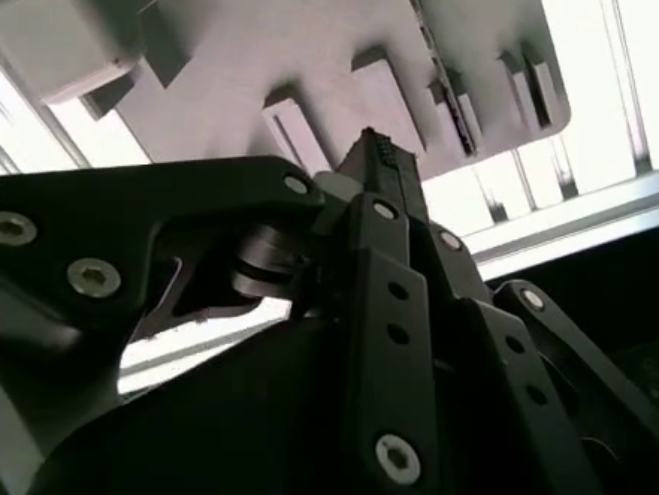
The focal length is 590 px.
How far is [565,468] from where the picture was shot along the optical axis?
7.3cm

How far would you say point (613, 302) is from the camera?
108.8 cm

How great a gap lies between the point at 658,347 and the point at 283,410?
43.22 inches

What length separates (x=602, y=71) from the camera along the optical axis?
0.909 feet

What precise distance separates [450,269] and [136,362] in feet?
1.137

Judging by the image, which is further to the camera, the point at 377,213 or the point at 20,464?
the point at 377,213

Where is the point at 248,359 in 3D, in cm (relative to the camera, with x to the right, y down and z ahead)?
(-1.0, 1.4, 7.7)

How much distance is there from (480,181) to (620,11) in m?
0.106

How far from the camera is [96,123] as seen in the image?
30.7cm

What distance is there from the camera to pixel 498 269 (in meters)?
0.348

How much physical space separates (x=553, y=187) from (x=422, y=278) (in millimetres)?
244

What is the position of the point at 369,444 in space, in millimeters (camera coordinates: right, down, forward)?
(4, 21, 65)

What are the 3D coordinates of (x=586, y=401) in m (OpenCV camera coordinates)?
(0.044, 0.026, 0.102)

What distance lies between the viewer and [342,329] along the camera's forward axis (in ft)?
0.285

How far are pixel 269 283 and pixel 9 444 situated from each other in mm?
51

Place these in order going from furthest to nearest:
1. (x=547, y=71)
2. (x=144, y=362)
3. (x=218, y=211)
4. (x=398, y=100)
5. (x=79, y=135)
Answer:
(x=144, y=362)
(x=79, y=135)
(x=398, y=100)
(x=547, y=71)
(x=218, y=211)

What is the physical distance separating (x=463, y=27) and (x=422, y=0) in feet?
0.076

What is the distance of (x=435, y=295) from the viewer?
0.111 m

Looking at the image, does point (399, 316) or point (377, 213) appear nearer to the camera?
point (399, 316)

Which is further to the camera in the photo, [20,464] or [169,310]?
[169,310]

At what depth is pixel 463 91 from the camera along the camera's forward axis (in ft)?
0.860

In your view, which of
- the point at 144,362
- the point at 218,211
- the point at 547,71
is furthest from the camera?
the point at 144,362

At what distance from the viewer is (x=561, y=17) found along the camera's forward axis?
0.862 ft
